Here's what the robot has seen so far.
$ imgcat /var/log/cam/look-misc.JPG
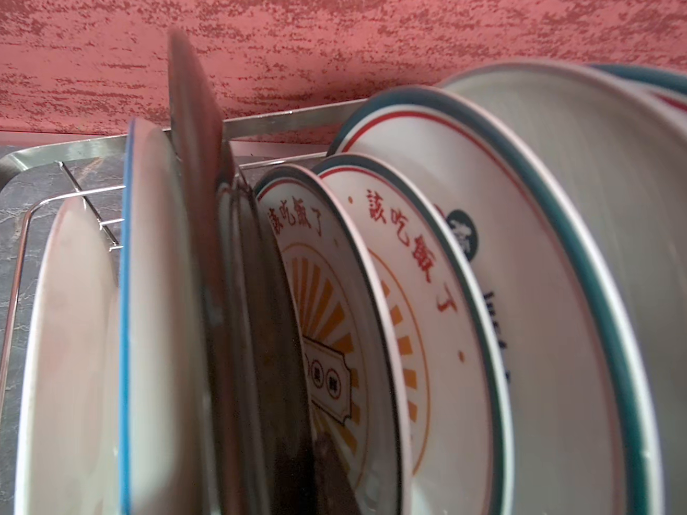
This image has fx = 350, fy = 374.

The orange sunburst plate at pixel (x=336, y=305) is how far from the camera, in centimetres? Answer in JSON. {"value_cm": 13.4}
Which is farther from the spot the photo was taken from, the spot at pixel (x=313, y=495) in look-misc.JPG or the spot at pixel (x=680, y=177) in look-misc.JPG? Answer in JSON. {"value": "spot at pixel (x=680, y=177) in look-misc.JPG"}
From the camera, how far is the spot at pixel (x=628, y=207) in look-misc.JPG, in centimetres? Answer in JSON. {"value_cm": 9.9}
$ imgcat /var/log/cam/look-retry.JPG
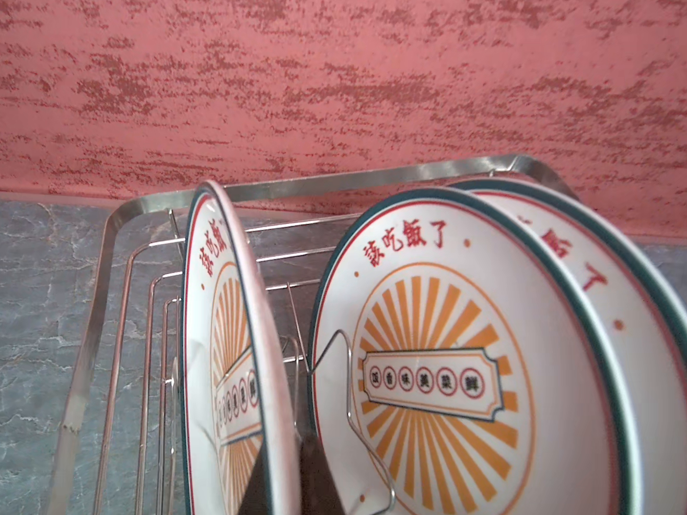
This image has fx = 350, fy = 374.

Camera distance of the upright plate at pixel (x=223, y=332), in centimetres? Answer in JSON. {"value_cm": 16.9}
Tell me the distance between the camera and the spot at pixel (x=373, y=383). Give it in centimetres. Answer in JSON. {"value_cm": 21.0}
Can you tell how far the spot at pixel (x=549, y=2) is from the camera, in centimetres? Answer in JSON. {"value_cm": 26.9}
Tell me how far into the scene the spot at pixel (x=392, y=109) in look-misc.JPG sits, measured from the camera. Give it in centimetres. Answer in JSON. {"value_cm": 13.7}
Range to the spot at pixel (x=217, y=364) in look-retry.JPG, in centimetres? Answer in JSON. {"value_cm": 17.4}
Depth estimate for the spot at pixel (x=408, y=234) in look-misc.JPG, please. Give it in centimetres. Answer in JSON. {"value_cm": 12.7}
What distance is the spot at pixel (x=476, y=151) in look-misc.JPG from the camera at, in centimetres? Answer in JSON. {"value_cm": 10.4}
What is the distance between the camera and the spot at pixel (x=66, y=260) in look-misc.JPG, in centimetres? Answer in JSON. {"value_cm": 9.9}
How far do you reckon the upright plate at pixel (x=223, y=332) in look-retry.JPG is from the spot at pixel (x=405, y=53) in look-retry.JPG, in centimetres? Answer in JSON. {"value_cm": 24.2}
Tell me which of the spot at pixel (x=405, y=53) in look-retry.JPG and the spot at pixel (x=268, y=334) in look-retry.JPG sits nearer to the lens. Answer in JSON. {"value": "spot at pixel (x=268, y=334) in look-retry.JPG"}
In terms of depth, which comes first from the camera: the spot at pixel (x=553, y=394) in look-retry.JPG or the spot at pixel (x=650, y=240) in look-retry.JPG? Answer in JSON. {"value": "spot at pixel (x=553, y=394) in look-retry.JPG"}
